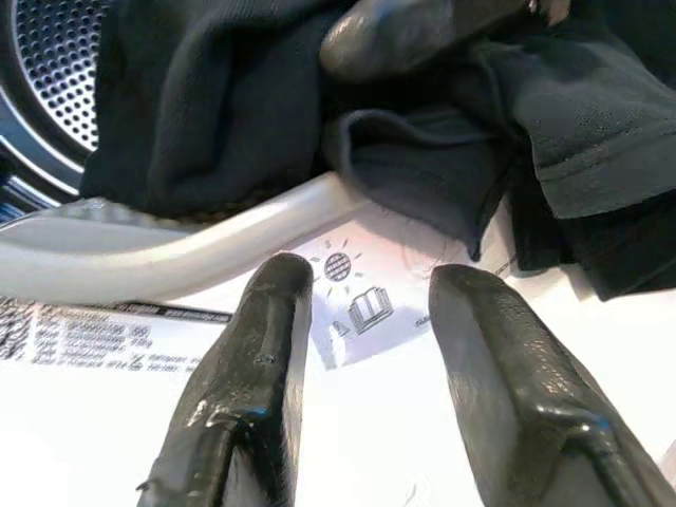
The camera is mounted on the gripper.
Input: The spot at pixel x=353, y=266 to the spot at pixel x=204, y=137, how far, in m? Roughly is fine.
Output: Around 0.08 m.
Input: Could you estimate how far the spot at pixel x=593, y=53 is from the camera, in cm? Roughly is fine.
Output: Around 16 cm.
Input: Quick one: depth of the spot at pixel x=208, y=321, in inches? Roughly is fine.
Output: Around 6 in.
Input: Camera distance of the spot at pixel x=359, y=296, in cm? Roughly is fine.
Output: Around 19 cm.
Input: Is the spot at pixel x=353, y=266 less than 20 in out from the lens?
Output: Yes.
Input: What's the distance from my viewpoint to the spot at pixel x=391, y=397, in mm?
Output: Around 177 mm.
